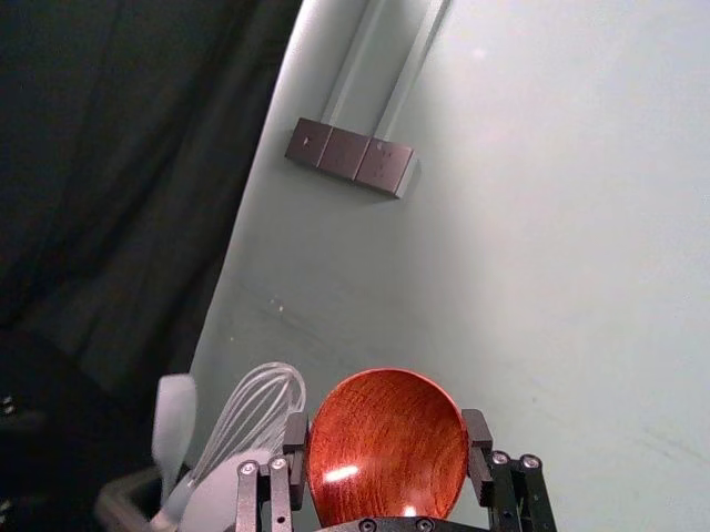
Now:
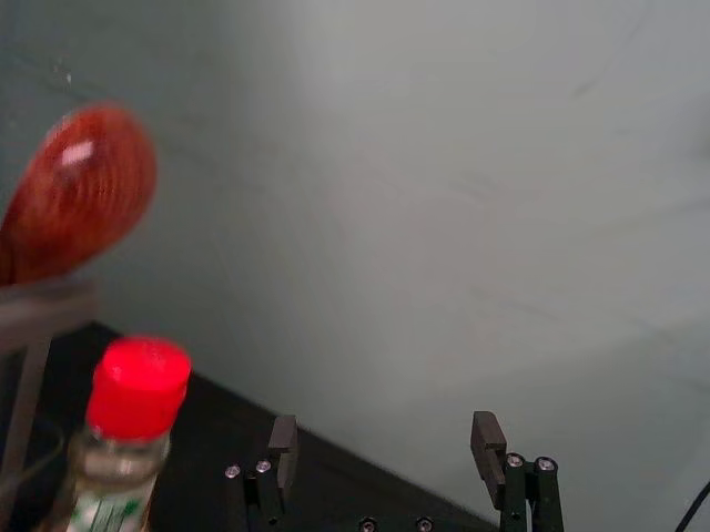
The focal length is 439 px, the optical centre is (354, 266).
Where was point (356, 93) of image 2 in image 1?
[532, 343]
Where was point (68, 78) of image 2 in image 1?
[280, 308]
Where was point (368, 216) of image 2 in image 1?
[545, 461]
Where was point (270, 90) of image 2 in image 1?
[449, 333]
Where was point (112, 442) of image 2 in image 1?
out of view
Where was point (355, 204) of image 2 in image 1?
[531, 446]
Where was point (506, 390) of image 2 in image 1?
out of view
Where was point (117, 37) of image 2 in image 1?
[322, 280]
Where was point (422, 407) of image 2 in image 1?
out of view
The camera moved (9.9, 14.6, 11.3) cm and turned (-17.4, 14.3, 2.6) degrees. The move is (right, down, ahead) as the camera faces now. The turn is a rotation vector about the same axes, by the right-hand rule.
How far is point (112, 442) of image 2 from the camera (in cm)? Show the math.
Match in image 1: out of view, so can't triangulate
Estimated depth ~ 15.3 cm
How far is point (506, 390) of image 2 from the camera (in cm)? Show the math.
Match in image 1: out of view, so can't triangulate
Estimated depth ~ 68.4 cm
